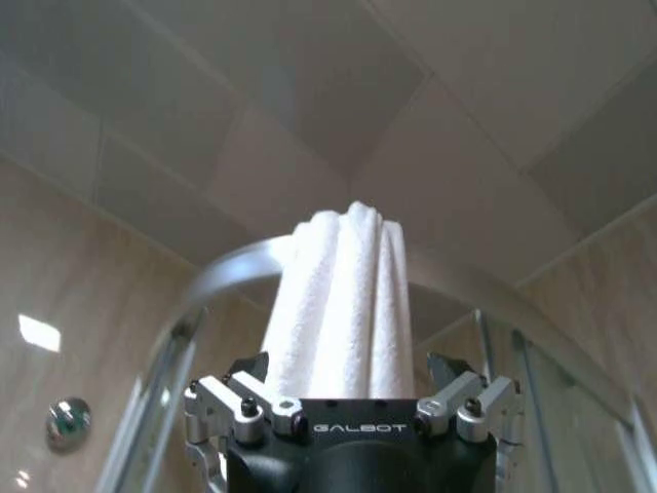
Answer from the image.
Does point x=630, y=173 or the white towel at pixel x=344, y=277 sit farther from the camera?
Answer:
I think point x=630, y=173.
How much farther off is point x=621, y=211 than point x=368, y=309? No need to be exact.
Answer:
Point x=621, y=211 is 468 mm farther back.
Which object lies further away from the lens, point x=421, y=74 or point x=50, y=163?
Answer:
point x=50, y=163
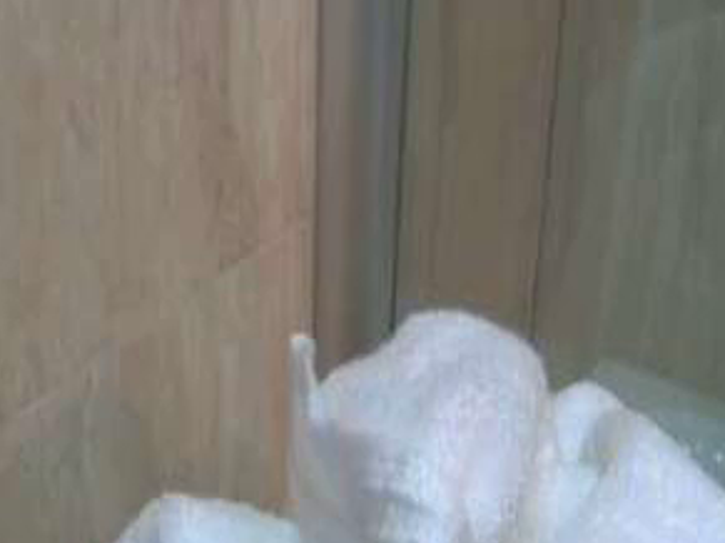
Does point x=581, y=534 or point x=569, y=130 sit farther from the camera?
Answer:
I think point x=569, y=130.
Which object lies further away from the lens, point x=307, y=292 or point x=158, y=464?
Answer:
point x=307, y=292
